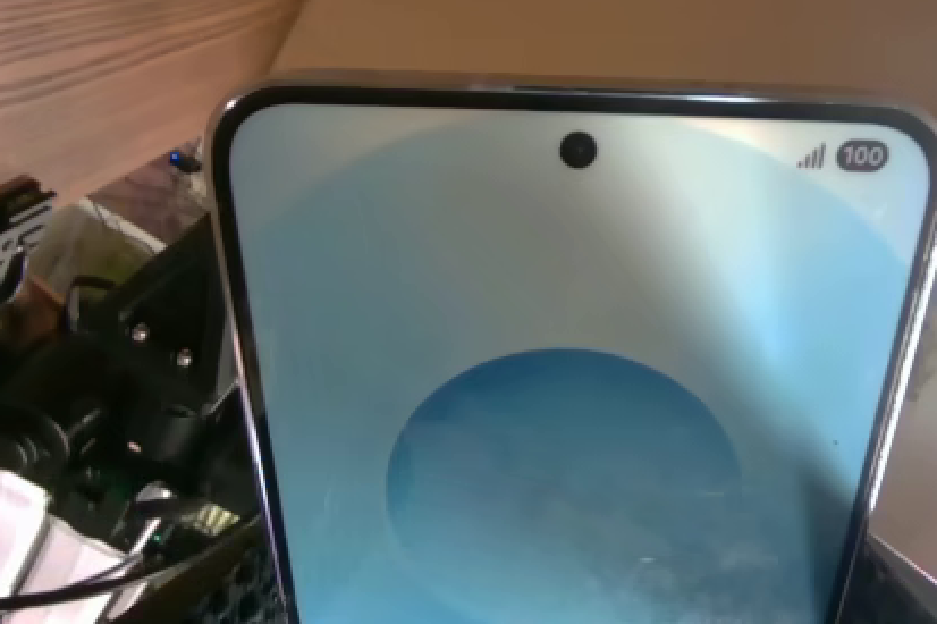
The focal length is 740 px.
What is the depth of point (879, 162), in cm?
6.9
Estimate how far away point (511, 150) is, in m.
0.069
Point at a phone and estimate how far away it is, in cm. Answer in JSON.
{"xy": [577, 287], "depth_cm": 7.5}
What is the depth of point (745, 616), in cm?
9.0
